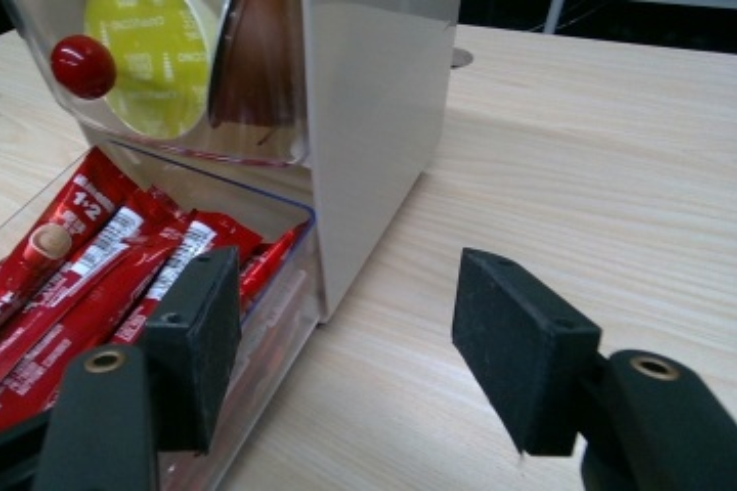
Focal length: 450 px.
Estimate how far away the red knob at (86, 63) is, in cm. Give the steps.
Actual size: about 1.6 cm
Edges: (63, 86), (103, 47)
Size in pixels = sqrt((103 - 63)^2 + (86 - 47)^2) = 56 px
Depth = focal length * actual size / size in pixels = 450 * 1.6 / 56 = 12.9 cm
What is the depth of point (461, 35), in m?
0.443
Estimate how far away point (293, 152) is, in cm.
13.9
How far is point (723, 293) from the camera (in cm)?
21.5
